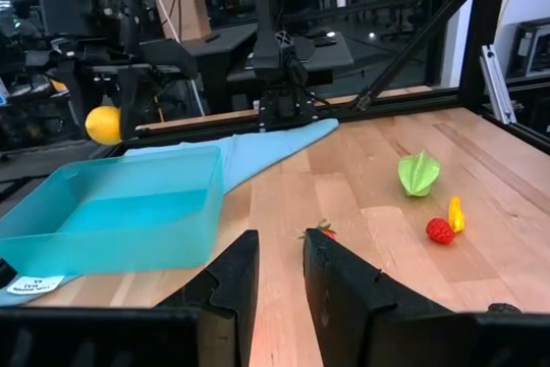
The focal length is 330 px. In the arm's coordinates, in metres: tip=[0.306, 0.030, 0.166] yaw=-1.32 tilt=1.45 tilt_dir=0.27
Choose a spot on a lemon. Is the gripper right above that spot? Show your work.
Lemon: pixel (103, 118)
Going straight down, the gripper lands: below the image
Offset right in the image ~ -0.174 m
Offset up in the image ~ 0.259 m
Image right, in the arm's axes = (cos(yaw), sin(yaw)) = (cos(-1.32), sin(-1.32)) = (0.248, -0.969)
Image up, in the arm's axes = (-sin(yaw), cos(yaw)) = (0.969, 0.248)
Move = offset right * image right + offset up * image up = -0.174 * (0.248, -0.969) + 0.259 * (0.969, 0.248) = (0.208, 0.233) m
Target = tip + move = (0.306, 0.030) + (0.208, 0.233) = (0.514, 0.263) m
Distance to move = sqrt(0.208**2 + 0.233**2) = 0.312 m
Lined up (within 0.02 m)? 0.312 >= 0.02, so no
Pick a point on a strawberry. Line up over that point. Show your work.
Strawberry: pixel (440, 233)
Going straight down, the gripper lands: below the image
Offset right in the image ~ 0.158 m
Offset up in the image ~ 0.186 m
Image right, in the arm's axes = (cos(yaw), sin(yaw)) = (cos(-1.32), sin(-1.32)) = (0.248, -0.969)
Image up, in the arm's axes = (-sin(yaw), cos(yaw)) = (0.969, 0.248)
Move = offset right * image right + offset up * image up = 0.158 * (0.248, -0.969) + 0.186 * (0.969, 0.248) = (0.219, -0.107) m
Target = tip + move = (0.306, 0.030) + (0.219, -0.107) = (0.525, -0.077) m
Distance to move = sqrt(0.219**2 + (-0.107)**2) = 0.244 m
Lined up already (within 0.02 m)? 0.244 >= 0.02, so no
